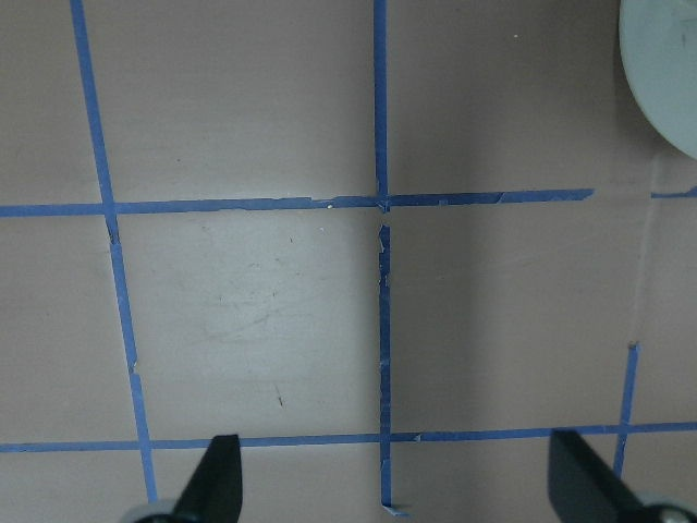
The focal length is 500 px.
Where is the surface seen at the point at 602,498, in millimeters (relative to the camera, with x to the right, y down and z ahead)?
(56, 53, 113)

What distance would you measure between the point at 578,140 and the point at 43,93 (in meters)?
0.450

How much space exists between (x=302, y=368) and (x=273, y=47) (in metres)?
0.287

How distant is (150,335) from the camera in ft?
1.555

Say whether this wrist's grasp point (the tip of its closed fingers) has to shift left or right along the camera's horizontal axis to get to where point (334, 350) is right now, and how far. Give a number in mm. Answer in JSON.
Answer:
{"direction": "left", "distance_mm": 28}

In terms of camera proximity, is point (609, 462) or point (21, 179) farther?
point (609, 462)

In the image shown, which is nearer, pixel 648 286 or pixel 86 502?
pixel 648 286

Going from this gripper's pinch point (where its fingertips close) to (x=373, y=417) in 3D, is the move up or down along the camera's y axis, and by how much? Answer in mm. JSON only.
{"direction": "down", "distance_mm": 96}

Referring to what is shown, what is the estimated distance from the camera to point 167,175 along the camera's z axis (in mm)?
434

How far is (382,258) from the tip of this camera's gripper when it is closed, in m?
0.304

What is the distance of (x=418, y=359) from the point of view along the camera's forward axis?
48.5cm

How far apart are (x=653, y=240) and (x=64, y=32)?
1.745 feet

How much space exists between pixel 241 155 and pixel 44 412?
0.323 meters

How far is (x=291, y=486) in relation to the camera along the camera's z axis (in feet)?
1.712

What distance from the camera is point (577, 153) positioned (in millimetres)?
434

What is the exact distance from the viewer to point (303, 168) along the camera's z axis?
0.434 m

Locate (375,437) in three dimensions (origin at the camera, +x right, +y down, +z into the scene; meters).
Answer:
(0.024, 0.175, 0.508)

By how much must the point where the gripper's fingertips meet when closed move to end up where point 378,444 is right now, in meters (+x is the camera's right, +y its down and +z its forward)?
(0.015, 0.125, 0.349)

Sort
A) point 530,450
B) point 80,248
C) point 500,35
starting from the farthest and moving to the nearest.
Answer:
1. point 530,450
2. point 80,248
3. point 500,35

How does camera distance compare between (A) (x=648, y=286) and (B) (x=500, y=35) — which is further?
(A) (x=648, y=286)

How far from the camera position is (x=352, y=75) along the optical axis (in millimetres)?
414

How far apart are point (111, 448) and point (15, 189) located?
26.5cm

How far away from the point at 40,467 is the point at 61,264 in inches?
8.75

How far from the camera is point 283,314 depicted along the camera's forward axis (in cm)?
47.0

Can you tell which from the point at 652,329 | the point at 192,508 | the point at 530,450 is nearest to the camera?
the point at 192,508

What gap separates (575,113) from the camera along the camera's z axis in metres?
0.425

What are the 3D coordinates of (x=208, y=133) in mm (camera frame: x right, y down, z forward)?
(-120, -109, 425)
